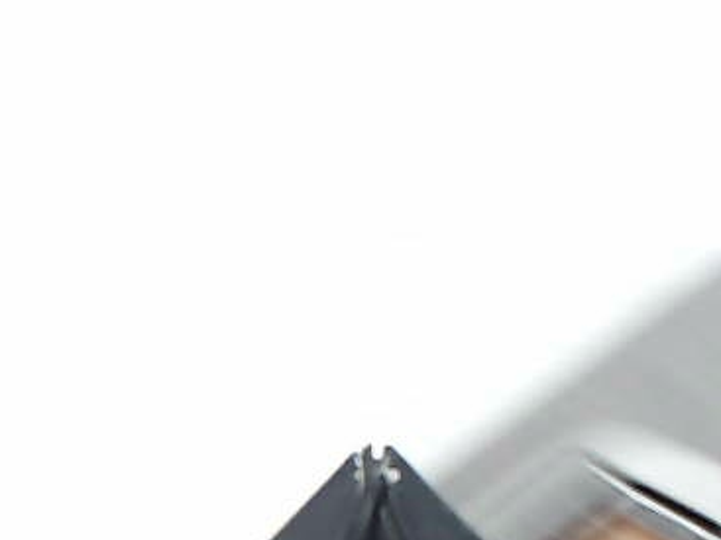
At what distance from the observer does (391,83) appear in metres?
0.855

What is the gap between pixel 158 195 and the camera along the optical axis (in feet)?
2.525

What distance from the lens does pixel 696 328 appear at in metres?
1.009

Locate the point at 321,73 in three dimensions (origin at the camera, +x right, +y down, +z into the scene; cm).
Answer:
(-3.6, -17.9, 81.8)

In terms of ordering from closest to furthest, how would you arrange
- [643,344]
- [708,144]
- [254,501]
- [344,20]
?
[344,20], [254,501], [643,344], [708,144]

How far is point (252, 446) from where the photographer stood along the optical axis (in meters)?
0.875

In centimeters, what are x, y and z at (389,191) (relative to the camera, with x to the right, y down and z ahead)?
(2.9, -7.8, 88.8)

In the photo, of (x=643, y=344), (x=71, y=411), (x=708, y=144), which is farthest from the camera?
(x=708, y=144)

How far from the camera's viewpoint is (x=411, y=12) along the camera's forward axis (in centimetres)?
84.4

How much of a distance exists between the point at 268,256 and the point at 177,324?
4.15 inches

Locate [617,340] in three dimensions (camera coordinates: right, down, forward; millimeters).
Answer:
(302, 83, 1041)

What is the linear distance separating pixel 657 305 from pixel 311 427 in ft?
1.510

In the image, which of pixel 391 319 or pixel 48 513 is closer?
pixel 48 513

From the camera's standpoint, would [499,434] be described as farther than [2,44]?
Yes

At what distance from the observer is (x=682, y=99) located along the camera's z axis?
104.1 centimetres

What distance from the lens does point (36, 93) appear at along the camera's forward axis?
2.304 ft

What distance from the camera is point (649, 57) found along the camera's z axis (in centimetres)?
99.5

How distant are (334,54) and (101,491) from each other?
0.446 meters

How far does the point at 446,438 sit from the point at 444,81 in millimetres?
387

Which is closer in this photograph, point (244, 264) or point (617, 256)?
point (244, 264)

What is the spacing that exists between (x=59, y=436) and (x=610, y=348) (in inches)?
24.02

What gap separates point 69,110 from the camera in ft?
2.358

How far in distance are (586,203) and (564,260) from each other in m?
0.070
